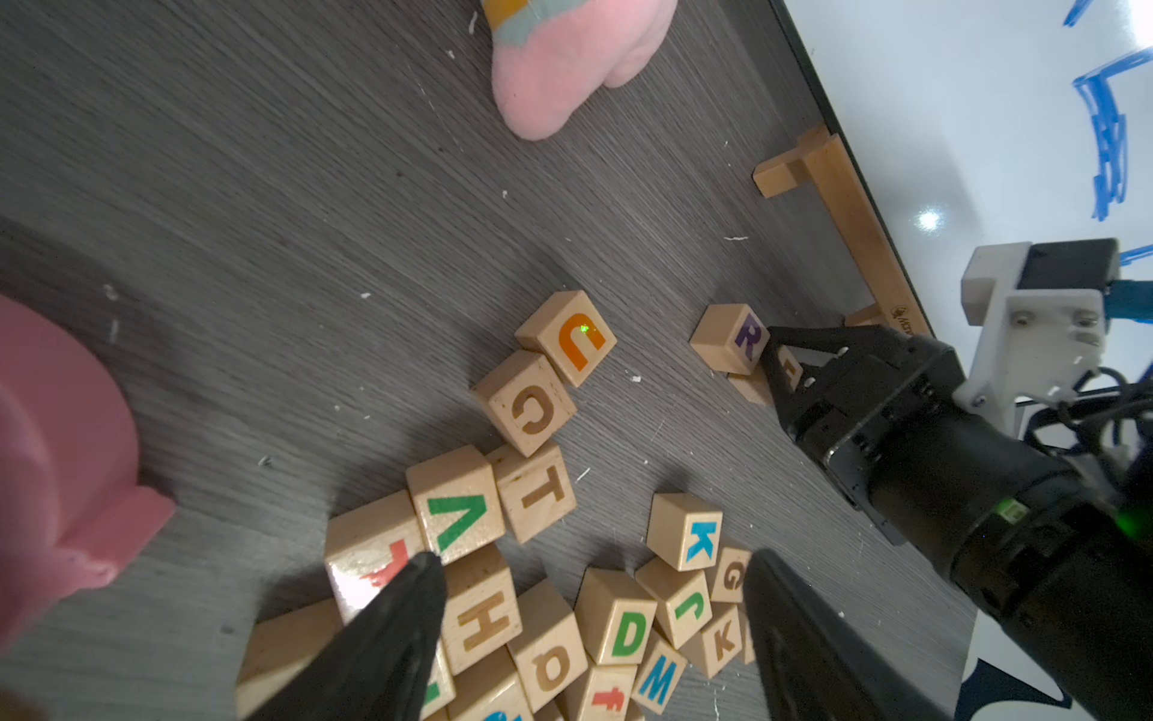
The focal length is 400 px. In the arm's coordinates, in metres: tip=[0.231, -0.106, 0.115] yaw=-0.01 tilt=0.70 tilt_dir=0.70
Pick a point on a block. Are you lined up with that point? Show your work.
Block: pixel (534, 489)
Going straight down, the gripper lands at: (485, 482)
Offset right in the picture ≈ 0.020 m
Offset up in the picture ≈ -0.007 m
Picture right, in the arm's axes = (cos(yaw), sin(yaw)) = (cos(-0.01), sin(-0.01)) = (1.000, -0.010)
Picture up, in the arm's axes = (-sin(yaw), cos(yaw)) = (0.010, 1.000)
Move = offset right × picture right + offset up × picture up = 0.020 × (1.000, -0.010) + (-0.007) × (0.010, 1.000) = (0.020, -0.007) m
New position = tip + move = (0.231, -0.106) + (0.020, -0.007) = (0.251, -0.113) m
Length of the move = √(0.020² + (-0.007)²) = 0.021 m
Lined up (within 0.02 m)? 0.021 ≥ 0.02, so no
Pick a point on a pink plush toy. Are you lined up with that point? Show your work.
Pink plush toy: pixel (566, 46)
Going straight down, the gripper lands at: (485, 482)
Offset right in the picture ≈ 0.022 m
Offset up in the picture ≈ 0.146 m
Picture right, in the arm's axes = (cos(yaw), sin(yaw)) = (cos(-0.01), sin(-0.01)) = (1.000, -0.010)
Picture up, in the arm's axes = (-sin(yaw), cos(yaw)) = (0.010, 1.000)
Move = offset right × picture right + offset up × picture up = 0.022 × (1.000, -0.010) + 0.146 × (0.010, 1.000) = (0.023, 0.146) m
New position = tip + move = (0.231, -0.106) + (0.023, 0.146) = (0.254, 0.040) m
Length of the move = √(0.023² + 0.146²) = 0.148 m
Lined up (within 0.02 m)? 0.148 ≥ 0.02, so no
